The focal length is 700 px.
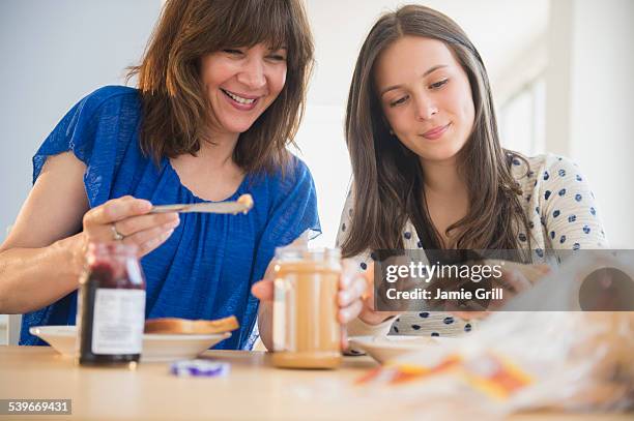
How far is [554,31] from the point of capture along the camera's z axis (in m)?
4.14

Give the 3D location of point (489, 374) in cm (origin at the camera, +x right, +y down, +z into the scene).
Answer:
(14, 13, 57)

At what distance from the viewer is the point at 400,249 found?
1.64m

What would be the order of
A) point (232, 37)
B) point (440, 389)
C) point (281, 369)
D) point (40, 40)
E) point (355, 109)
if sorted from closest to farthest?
point (440, 389) < point (281, 369) < point (232, 37) < point (355, 109) < point (40, 40)

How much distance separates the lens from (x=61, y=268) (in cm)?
119

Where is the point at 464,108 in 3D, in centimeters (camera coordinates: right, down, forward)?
(34, -24, 162)

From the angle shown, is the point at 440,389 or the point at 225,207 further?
the point at 225,207

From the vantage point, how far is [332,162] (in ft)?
32.1

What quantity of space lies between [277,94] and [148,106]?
0.31m

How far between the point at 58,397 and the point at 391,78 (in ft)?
3.83

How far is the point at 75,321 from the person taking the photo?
5.07ft

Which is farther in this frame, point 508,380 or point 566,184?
point 566,184

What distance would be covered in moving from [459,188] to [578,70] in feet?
8.31

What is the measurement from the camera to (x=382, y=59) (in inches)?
65.9

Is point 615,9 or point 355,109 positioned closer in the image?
point 355,109

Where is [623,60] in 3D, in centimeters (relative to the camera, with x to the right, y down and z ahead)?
(167, -82, 382)

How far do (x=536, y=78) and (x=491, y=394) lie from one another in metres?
7.28

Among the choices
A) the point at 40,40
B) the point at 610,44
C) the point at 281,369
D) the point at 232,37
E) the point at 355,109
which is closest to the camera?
the point at 281,369

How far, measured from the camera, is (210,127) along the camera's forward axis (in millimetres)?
1654

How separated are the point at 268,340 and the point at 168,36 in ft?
2.37

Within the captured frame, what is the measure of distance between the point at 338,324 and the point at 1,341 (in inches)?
86.7

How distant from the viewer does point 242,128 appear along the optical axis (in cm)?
157

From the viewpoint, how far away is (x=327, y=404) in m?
0.61
